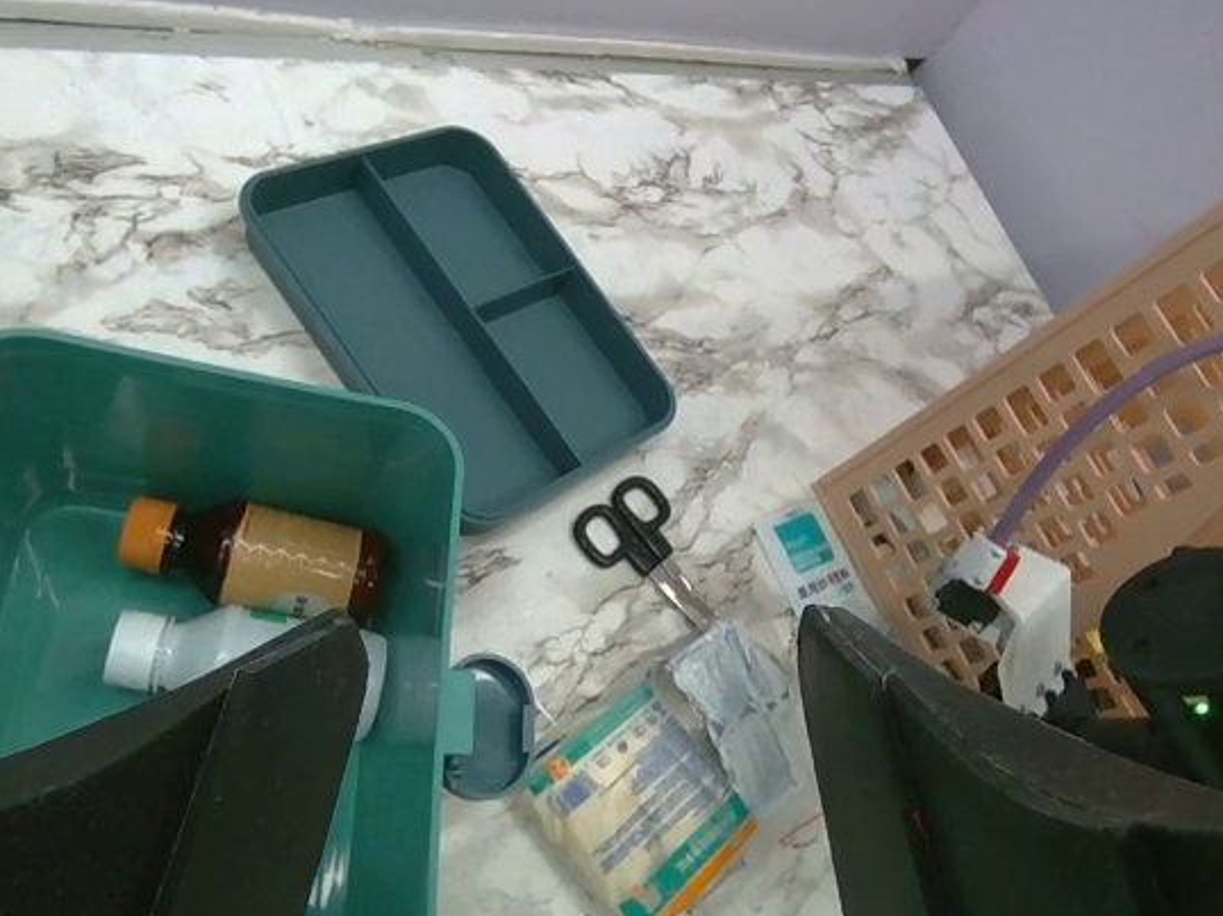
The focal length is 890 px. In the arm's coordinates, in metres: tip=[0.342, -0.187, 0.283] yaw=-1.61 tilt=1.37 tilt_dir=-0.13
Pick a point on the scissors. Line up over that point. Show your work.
Scissors: at (642, 544)
Going straight down, the gripper lands at: (333, 833)
Offset right in the image ~ 0.139 m
Offset up in the image ~ 0.156 m
Image right, in the arm's axes = (cos(yaw), sin(yaw)) = (cos(-1.61), sin(-1.61)) = (-0.039, -0.999)
Image up, in the arm's axes = (-sin(yaw), cos(yaw)) = (0.999, -0.039)
Move = offset right * image right + offset up * image up = 0.139 * (-0.039, -0.999) + 0.156 * (0.999, -0.039) = (0.150, -0.145) m
New position = tip + move = (0.342, -0.187) + (0.150, -0.145) = (0.492, -0.332) m
Distance to move = sqrt(0.150**2 + (-0.145)**2) = 0.209 m
Lined up before moving (within 0.02 m)? 0.209 >= 0.02, so no
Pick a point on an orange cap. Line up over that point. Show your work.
Orange cap: at (146, 526)
Going straight down, the gripper lands at: (333, 833)
Offset right in the image ~ -0.092 m
Offset up in the image ~ 0.102 m
Image right, in the arm's axes = (cos(yaw), sin(yaw)) = (cos(-1.61), sin(-1.61)) = (-0.039, -0.999)
Image up, in the arm's axes = (-sin(yaw), cos(yaw)) = (0.999, -0.039)
Move = offset right * image right + offset up * image up = -0.092 * (-0.039, -0.999) + 0.102 * (0.999, -0.039) = (0.105, 0.088) m
New position = tip + move = (0.342, -0.187) + (0.105, 0.088) = (0.447, -0.099) m
Distance to move = sqrt(0.105**2 + 0.088**2) = 0.137 m
Lined up before moving (within 0.02 m)? 0.137 >= 0.02, so no
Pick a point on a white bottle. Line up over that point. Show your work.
White bottle: at (155, 651)
Going straight down, the gripper lands at: (333, 833)
Offset right in the image ~ -0.078 m
Offset up in the image ~ 0.055 m
Image right, in the arm's axes = (cos(yaw), sin(yaw)) = (cos(-1.61), sin(-1.61)) = (-0.039, -0.999)
Image up, in the arm's axes = (-sin(yaw), cos(yaw)) = (0.999, -0.039)
Move = offset right * image right + offset up * image up = -0.078 * (-0.039, -0.999) + 0.055 * (0.999, -0.039) = (0.058, 0.076) m
New position = tip + move = (0.342, -0.187) + (0.058, 0.076) = (0.400, -0.111) m
Distance to move = sqrt(0.058**2 + 0.076**2) = 0.096 m
Lined up before moving (within 0.02 m)? 0.096 >= 0.02, so no
